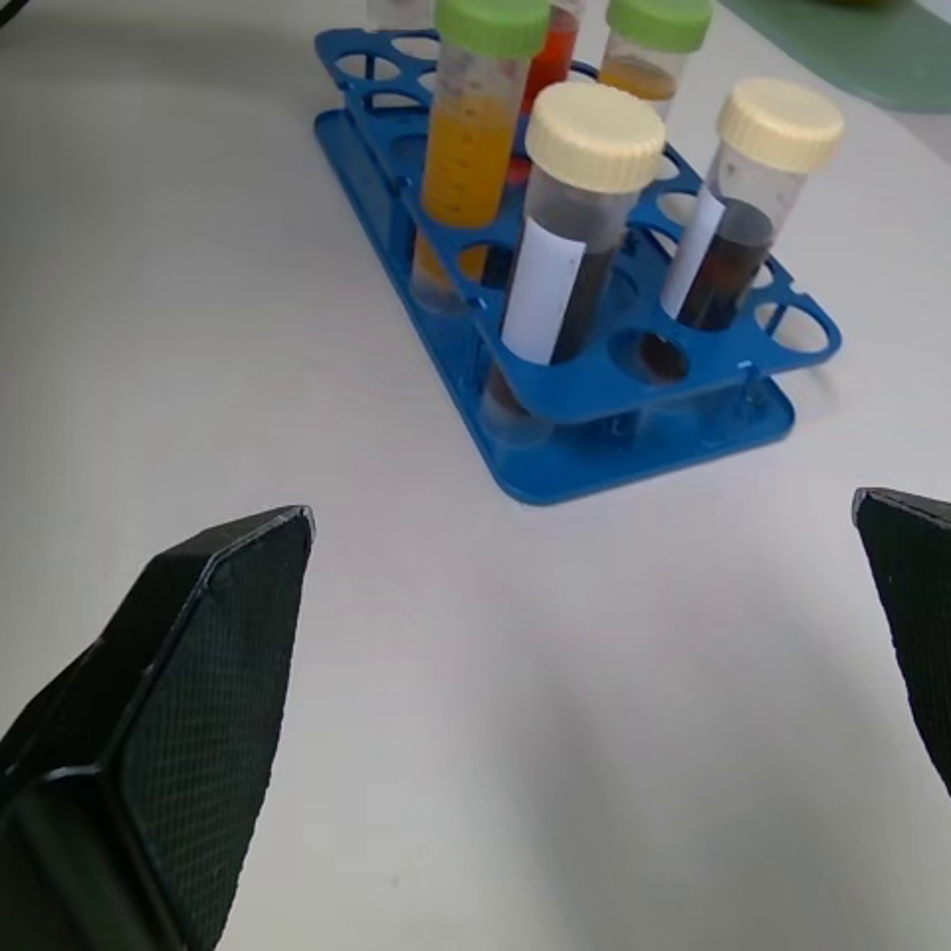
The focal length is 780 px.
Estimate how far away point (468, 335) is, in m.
0.297
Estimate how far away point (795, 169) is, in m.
0.217
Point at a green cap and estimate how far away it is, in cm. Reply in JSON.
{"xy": [514, 38], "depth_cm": 22.6}
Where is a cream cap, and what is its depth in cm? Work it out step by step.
Position in the image: (593, 137)
Endpoints: (531, 123), (661, 153)
Size in the image = √((661 − 531)² + (153 − 123)²) = 133 px
True size ≈ 3.3 cm
Distance = focal length × true size ÷ size in the image = 780 × 3.3 ÷ 133 = 19.4 cm
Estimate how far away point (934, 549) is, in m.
0.083
